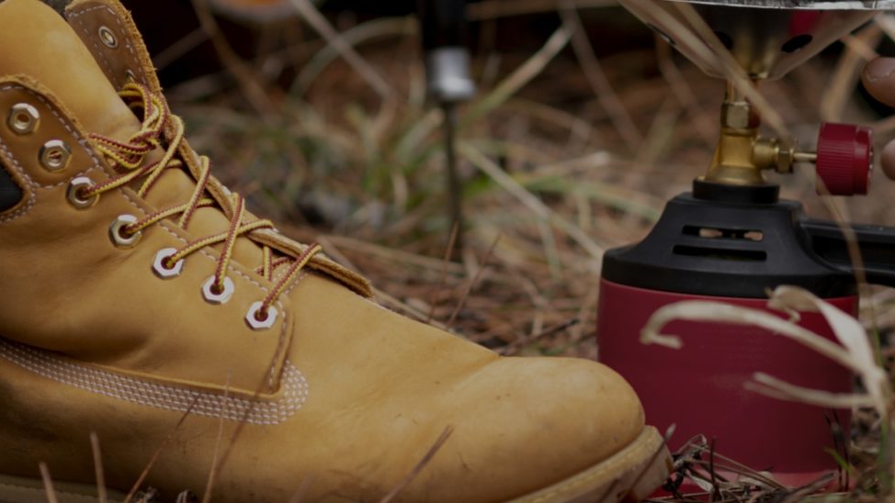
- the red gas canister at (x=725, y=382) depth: 94.0 centimetres
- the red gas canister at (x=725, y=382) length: 11.1 centimetres
